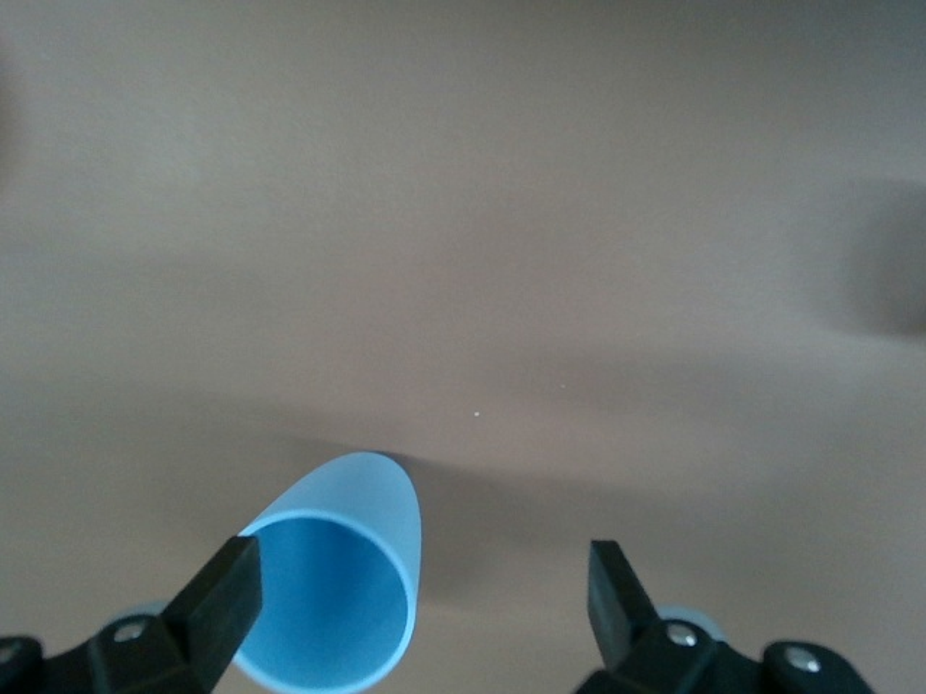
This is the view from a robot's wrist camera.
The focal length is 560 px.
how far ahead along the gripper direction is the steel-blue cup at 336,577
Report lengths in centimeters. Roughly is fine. 11 centimeters ahead.
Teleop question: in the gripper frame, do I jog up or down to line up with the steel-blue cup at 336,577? The gripper should go down.
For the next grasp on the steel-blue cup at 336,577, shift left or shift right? I'm going with left.
